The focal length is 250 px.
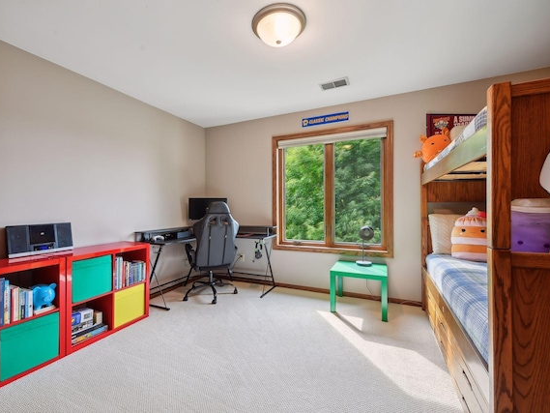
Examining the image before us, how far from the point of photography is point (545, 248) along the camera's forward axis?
4.31 ft

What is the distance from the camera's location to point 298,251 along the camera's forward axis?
3.58 meters

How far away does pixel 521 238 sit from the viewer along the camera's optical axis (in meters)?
1.37

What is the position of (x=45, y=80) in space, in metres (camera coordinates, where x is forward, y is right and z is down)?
(2.15, -2.03, -1.11)

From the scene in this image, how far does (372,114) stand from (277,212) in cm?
178

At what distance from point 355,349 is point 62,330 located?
2308 millimetres

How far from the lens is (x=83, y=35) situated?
185cm

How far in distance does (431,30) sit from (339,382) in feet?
8.43

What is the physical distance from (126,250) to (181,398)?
151cm

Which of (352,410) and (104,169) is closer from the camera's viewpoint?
(352,410)

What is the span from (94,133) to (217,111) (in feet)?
4.96

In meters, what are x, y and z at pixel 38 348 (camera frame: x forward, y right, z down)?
(1.75, -1.71, 1.02)

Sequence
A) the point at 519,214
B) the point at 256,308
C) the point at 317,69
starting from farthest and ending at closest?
the point at 256,308
the point at 317,69
the point at 519,214

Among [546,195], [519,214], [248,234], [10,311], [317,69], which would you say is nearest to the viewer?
[546,195]

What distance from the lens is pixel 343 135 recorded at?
3318mm

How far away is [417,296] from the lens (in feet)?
9.72

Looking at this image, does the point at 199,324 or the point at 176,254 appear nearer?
the point at 199,324

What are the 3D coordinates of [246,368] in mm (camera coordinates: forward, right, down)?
(1799, -205, 1160)

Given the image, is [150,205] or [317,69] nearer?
[317,69]

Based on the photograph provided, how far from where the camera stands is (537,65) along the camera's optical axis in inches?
96.8

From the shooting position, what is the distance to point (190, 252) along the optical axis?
10.4 feet

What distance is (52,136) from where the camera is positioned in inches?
86.3

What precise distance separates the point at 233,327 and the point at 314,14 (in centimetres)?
264
